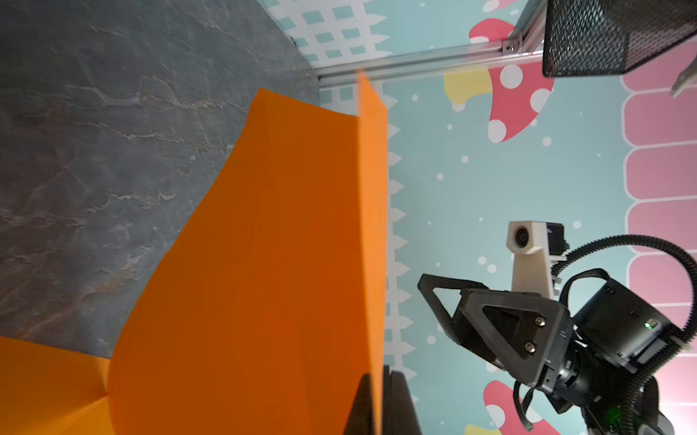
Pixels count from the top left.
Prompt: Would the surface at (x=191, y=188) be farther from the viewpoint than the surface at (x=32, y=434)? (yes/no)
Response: Yes

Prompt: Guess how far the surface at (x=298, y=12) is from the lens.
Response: 48.3 centimeters

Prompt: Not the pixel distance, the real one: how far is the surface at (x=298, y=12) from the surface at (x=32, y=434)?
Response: 52.3 centimeters

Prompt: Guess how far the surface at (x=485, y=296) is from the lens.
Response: 23.9 centimeters

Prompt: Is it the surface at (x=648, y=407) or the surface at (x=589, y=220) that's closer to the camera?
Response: The surface at (x=648, y=407)

